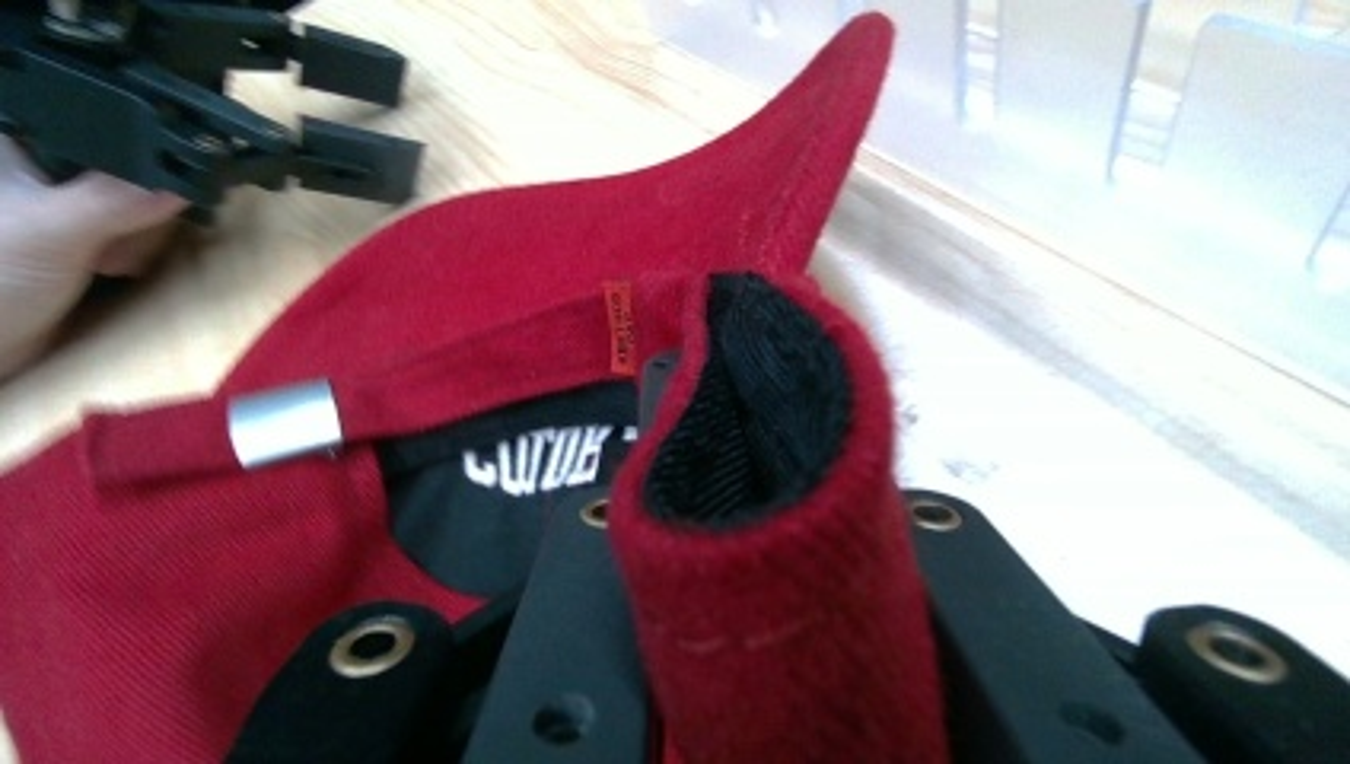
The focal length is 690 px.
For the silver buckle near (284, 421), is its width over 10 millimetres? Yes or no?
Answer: Yes
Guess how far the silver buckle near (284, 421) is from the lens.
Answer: Estimated at 0.168 metres.
